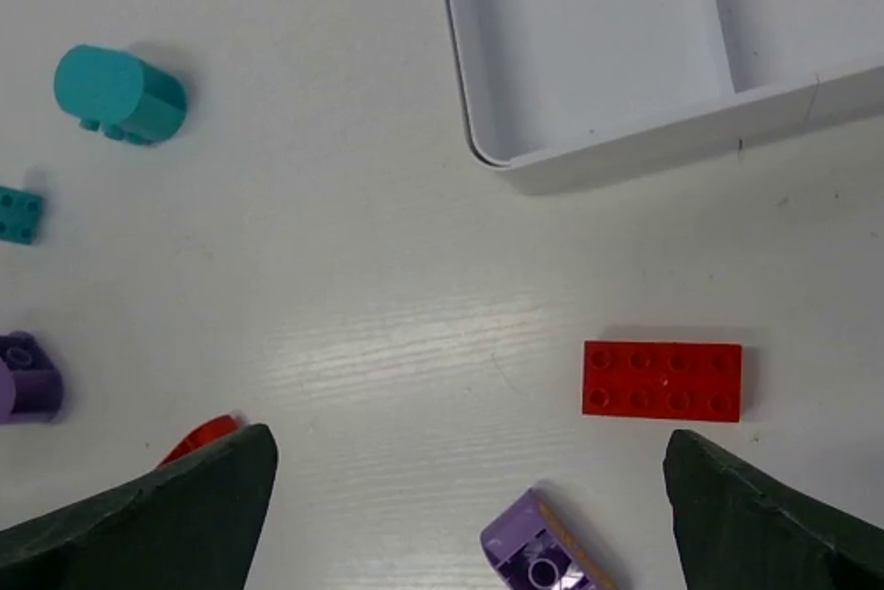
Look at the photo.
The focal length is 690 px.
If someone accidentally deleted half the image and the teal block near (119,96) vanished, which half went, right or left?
Left

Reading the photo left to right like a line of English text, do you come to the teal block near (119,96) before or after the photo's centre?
Before

